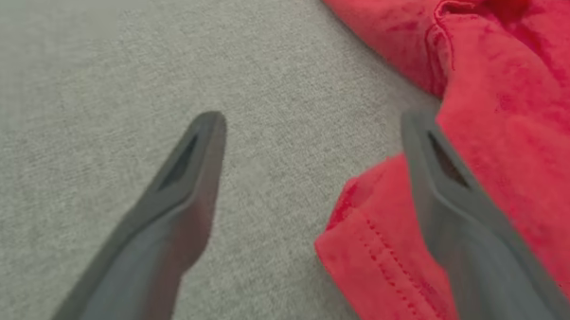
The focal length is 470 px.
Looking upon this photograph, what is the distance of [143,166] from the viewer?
0.610ft

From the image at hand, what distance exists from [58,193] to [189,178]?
0.117 metres

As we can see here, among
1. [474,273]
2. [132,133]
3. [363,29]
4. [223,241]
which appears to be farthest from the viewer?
[363,29]

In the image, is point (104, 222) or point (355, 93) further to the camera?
point (355, 93)

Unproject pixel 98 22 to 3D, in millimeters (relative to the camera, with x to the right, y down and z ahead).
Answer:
(-109, -81, 269)

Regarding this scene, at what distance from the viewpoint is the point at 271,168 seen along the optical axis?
0.597ft

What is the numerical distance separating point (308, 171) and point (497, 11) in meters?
0.123

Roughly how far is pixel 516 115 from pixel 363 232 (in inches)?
2.58

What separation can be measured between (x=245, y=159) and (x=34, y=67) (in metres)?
0.132

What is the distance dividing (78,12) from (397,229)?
0.796ft

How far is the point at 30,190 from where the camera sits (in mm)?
181

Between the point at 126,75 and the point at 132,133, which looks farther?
the point at 126,75

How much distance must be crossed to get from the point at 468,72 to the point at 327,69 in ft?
0.281

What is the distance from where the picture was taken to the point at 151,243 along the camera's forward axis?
0.074m

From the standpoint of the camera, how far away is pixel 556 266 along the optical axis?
0.119 m

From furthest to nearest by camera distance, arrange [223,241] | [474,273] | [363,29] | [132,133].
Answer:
[363,29], [132,133], [223,241], [474,273]

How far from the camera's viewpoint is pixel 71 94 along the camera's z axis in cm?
22.0

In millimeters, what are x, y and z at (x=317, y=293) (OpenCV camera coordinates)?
(10, 41, 151)

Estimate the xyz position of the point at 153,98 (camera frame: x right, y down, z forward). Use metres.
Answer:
(-0.060, -0.028, 0.214)

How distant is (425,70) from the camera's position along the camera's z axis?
0.192 metres

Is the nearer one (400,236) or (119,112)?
(400,236)

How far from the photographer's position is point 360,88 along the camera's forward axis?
8.31 inches

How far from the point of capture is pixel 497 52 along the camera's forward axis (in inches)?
6.19
